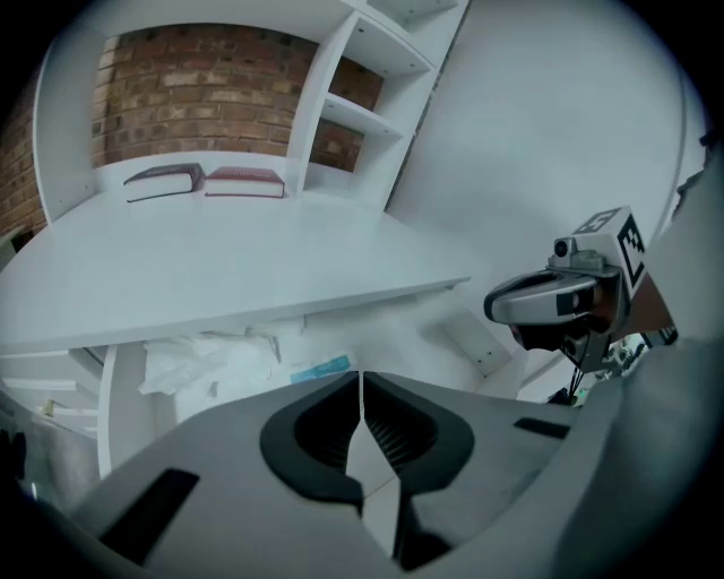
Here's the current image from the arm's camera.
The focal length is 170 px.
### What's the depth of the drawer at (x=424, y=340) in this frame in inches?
13.0 inches

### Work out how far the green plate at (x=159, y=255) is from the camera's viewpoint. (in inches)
Not in view

